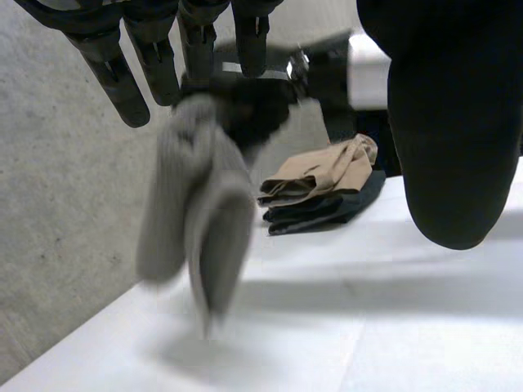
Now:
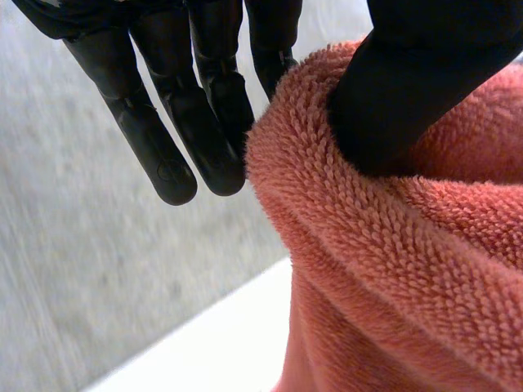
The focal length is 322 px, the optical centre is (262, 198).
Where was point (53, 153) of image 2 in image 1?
out of view
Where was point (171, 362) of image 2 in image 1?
[116, 324]
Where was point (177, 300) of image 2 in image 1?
[118, 270]
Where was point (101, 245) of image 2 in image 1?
[36, 227]
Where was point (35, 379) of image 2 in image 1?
out of view
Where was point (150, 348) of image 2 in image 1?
[96, 314]
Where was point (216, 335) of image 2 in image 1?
[156, 298]
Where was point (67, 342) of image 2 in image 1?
[13, 319]
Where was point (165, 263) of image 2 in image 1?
[103, 237]
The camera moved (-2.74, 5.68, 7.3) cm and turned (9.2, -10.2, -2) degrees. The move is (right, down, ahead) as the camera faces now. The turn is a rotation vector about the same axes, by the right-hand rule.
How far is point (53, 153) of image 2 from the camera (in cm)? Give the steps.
In image 1: out of view, so can't triangulate
Depth ≈ 53.9 cm
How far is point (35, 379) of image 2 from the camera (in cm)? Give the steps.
In image 1: out of view, so can't triangulate
Depth ≈ 46.4 cm
